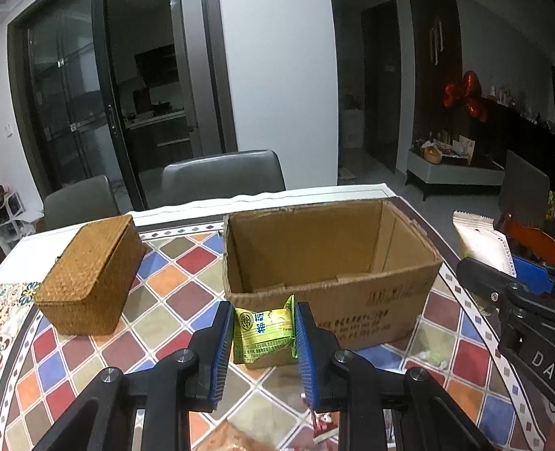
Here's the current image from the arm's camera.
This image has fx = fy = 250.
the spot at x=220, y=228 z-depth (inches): 22.8
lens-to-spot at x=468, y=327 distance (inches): 11.8
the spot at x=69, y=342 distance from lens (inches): 11.9
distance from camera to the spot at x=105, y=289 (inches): 13.1
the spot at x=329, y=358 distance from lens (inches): 2.9
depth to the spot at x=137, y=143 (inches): 117.1
